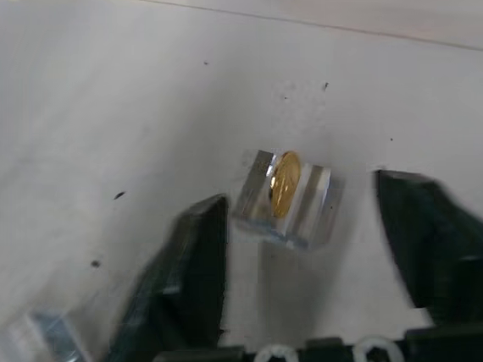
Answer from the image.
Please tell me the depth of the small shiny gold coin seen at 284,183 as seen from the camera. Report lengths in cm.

Approx. 11.9 cm.

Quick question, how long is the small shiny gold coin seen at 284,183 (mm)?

Approx. 25 mm.

